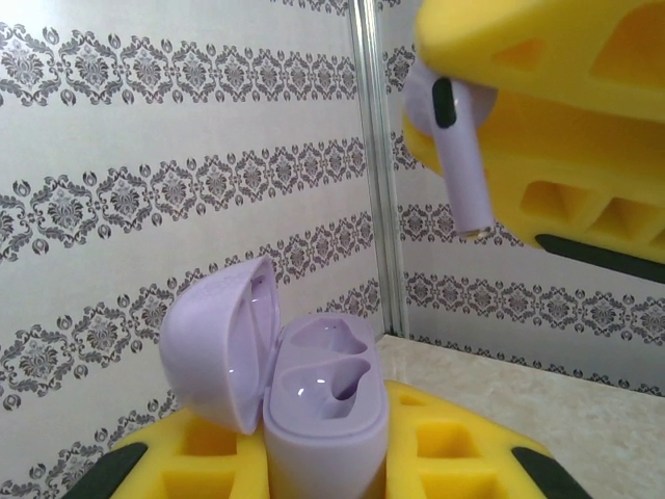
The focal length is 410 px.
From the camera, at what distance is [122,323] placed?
0.45m

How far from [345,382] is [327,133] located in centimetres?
63.6

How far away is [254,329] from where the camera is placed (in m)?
0.07

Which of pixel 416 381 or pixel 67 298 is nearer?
pixel 67 298

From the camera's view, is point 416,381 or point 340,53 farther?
point 340,53

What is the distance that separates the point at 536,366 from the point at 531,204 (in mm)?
707

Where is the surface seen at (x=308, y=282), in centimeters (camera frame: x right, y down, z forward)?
(-2.8, 4.7, 66.3)

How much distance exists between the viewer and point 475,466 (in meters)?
0.06

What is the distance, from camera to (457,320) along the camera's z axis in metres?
0.76

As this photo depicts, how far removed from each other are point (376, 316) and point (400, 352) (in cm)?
11.7

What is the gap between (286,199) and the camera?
0.62 metres

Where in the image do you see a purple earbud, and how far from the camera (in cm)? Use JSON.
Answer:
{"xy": [457, 156], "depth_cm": 5.9}

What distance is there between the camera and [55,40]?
0.39 m

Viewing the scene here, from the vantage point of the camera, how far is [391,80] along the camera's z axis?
2.326 feet

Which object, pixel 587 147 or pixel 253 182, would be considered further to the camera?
pixel 253 182

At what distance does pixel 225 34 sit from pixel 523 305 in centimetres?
60.0

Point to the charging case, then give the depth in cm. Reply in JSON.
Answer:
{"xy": [313, 417], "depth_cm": 6.2}

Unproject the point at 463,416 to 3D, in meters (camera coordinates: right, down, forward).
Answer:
(0.024, 0.028, 0.071)

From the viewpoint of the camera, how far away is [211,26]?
506 millimetres
